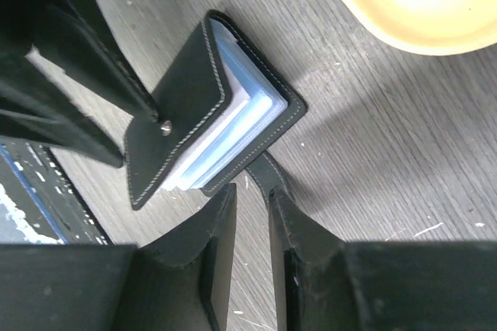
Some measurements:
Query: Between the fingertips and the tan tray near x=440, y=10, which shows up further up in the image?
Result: The tan tray near x=440, y=10
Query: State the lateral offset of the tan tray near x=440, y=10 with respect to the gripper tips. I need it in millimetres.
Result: Right by 84 mm
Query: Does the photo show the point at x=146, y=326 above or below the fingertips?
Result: Below
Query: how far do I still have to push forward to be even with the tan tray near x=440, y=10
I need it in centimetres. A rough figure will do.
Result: 6 cm
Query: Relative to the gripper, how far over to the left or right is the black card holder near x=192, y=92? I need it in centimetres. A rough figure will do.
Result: Left by 3 cm
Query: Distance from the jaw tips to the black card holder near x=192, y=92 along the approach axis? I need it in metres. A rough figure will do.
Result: 0.05 m
